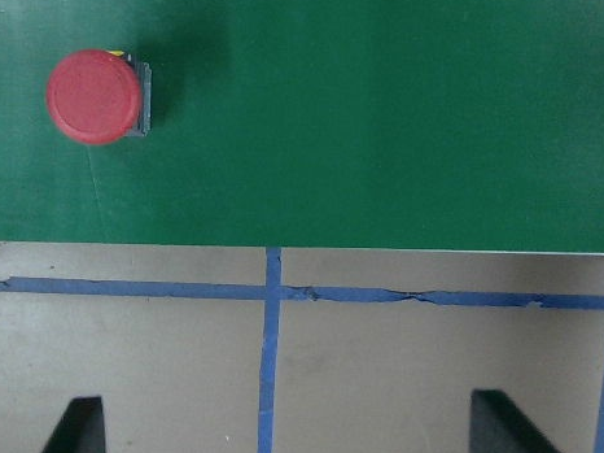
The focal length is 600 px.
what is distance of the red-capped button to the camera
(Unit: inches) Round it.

10 inches

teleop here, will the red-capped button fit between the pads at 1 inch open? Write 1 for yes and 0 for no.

0

